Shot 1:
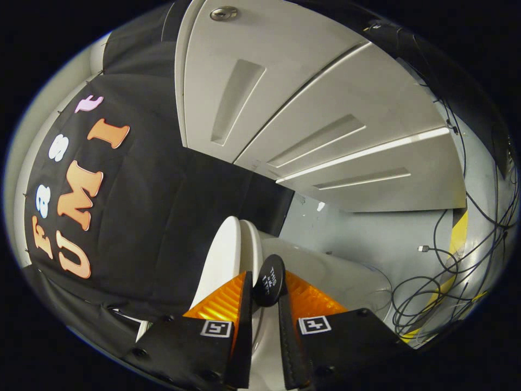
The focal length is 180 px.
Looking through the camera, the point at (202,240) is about 1009 mm away.
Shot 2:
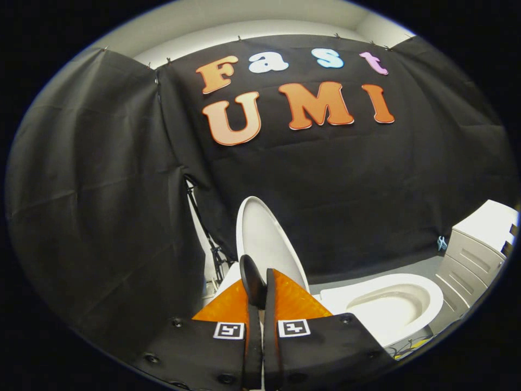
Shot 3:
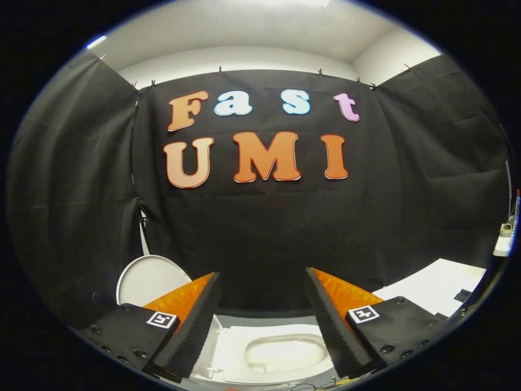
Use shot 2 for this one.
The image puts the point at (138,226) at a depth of 684 mm.
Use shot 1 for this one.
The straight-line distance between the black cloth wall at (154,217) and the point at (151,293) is 616 mm.
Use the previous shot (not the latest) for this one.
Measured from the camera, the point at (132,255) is 607 mm away.
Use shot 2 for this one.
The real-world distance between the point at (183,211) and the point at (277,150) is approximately 669 mm.
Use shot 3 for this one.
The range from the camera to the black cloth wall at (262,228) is 1007 mm.
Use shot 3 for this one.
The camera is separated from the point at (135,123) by 891 mm.
